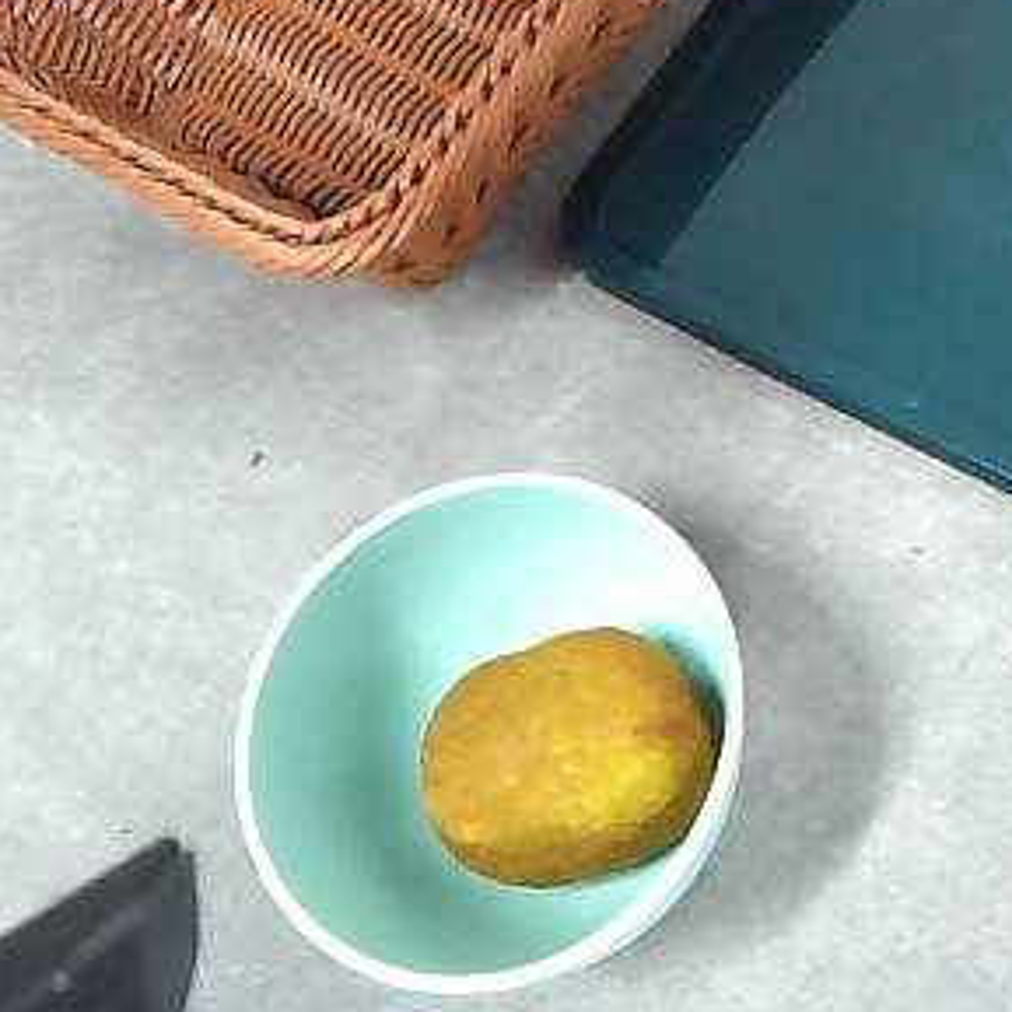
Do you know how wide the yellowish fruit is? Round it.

7 centimeters

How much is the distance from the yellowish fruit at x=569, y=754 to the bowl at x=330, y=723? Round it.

7 centimeters

